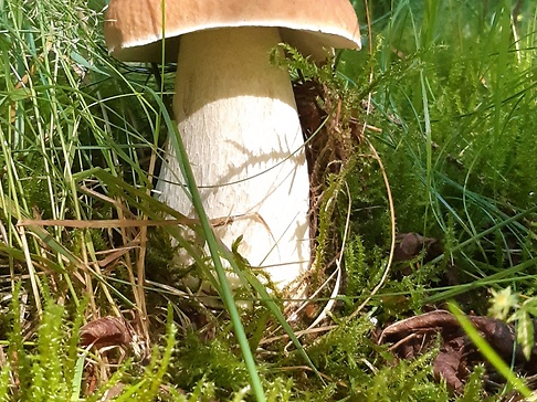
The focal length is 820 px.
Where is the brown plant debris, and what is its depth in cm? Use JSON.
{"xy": [451, 342], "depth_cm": 28.5}
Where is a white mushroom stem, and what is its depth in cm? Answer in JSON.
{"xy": [241, 147], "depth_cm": 31.8}
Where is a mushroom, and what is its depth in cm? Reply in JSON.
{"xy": [237, 78], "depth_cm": 32.2}
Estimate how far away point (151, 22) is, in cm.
29.3
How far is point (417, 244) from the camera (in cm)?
31.7
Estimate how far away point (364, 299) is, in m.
0.298
